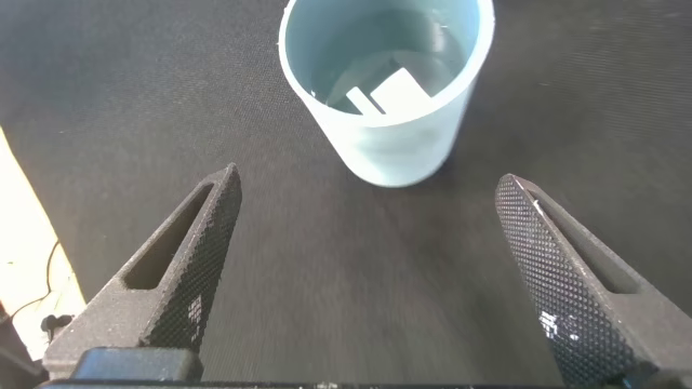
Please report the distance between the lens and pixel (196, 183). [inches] ~9.1 inches
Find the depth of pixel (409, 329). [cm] ~18.6 centimetres
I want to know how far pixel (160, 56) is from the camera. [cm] ~26.0 centimetres
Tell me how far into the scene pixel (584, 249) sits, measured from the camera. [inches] ~3.8 inches
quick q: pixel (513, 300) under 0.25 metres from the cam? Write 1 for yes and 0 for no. 1
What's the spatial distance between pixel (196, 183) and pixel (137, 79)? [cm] ~10.1 centimetres
